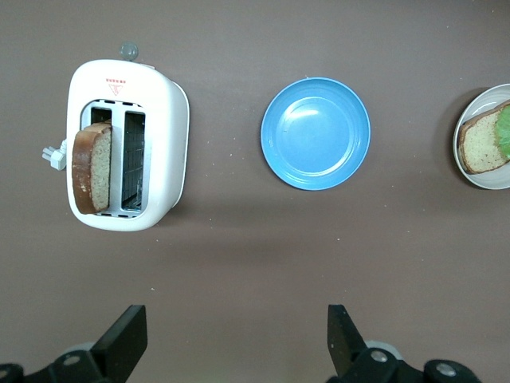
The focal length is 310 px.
[INFO] shift to point the gripper at the toaster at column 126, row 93: 15.4 cm to the left, then 16.8 cm up.
[INFO] required lateral move for the slice at column 92, row 141: Left.
[INFO] remaining stroke from the gripper tips to the toaster: 23.3 cm.
